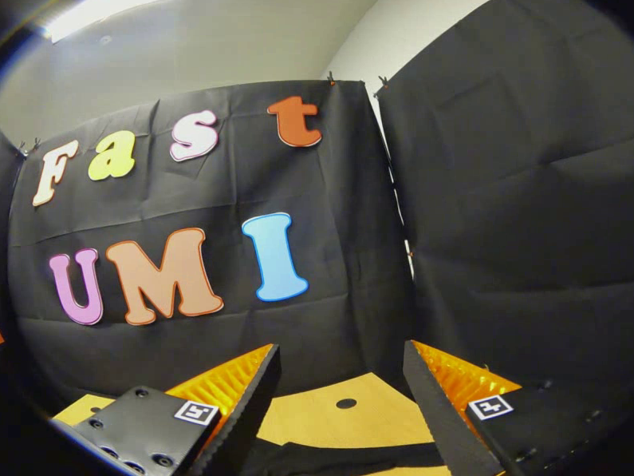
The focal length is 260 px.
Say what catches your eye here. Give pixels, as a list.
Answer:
- black sleeve (347, 460)

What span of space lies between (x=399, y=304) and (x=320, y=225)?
0.423 m

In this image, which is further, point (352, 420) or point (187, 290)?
point (187, 290)

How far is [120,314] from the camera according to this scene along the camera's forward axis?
0.624m

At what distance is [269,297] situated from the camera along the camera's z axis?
0.767 m

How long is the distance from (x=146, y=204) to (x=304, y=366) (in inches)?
30.59

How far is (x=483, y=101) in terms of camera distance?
541mm

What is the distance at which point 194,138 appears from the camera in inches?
32.59

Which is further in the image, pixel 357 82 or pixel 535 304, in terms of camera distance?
pixel 357 82

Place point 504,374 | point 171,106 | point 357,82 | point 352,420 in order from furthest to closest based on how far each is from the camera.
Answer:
point 357,82
point 171,106
point 504,374
point 352,420

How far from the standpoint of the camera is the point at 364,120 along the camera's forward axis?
0.994 m

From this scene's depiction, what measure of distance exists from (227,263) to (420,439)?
726 millimetres

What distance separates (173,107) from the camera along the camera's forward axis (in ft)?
2.759

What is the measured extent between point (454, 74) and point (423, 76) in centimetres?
15.2

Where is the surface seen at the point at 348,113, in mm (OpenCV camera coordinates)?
(120, -587, 971)

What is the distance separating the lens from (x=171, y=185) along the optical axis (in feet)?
2.523

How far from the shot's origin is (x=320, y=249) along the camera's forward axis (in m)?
0.845

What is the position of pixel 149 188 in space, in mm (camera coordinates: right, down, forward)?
(-570, -199, 749)
